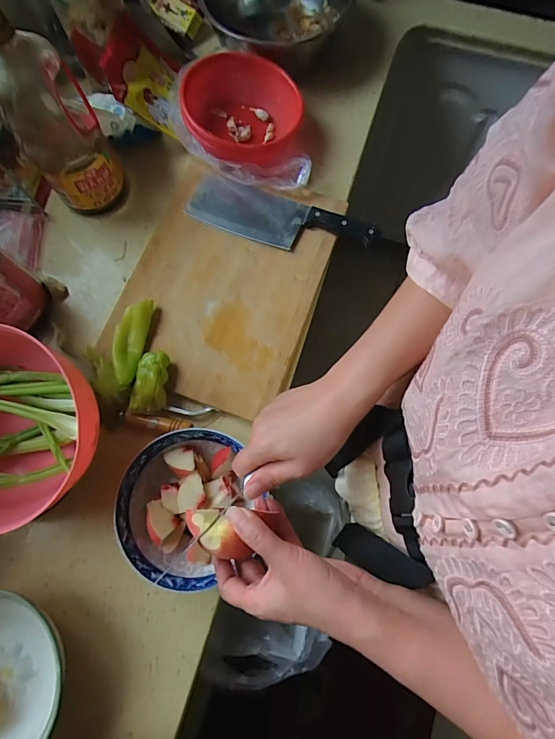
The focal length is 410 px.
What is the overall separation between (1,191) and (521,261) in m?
0.65

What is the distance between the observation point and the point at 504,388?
19.2 cm

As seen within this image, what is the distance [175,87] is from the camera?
1.853 ft

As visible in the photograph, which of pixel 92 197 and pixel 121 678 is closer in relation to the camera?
pixel 121 678

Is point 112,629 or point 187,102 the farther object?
point 187,102

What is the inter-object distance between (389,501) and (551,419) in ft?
0.61

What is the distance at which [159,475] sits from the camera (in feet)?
1.61

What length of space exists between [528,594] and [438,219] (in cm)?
26.5

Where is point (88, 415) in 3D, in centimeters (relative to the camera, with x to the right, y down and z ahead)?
(-20.1, 4.8, 43.5)

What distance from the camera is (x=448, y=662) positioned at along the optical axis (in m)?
0.28

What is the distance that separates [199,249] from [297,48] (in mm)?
316

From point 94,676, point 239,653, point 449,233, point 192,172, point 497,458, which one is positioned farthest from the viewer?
point 192,172

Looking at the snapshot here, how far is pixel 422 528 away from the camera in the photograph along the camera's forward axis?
26.2cm

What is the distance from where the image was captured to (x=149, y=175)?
606 millimetres

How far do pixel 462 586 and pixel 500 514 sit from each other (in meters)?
0.07

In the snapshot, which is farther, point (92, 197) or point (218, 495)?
point (92, 197)

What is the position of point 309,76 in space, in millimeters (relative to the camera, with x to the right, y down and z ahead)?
(49, -454, 631)

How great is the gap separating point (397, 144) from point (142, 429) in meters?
1.22

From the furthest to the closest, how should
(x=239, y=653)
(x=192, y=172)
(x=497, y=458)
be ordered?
1. (x=192, y=172)
2. (x=239, y=653)
3. (x=497, y=458)

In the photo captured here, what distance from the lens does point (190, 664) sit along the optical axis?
1.524 ft

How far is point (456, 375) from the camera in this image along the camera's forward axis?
210mm

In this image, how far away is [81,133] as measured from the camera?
495 mm

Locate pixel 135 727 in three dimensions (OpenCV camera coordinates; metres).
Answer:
(-0.152, 0.385, 0.444)
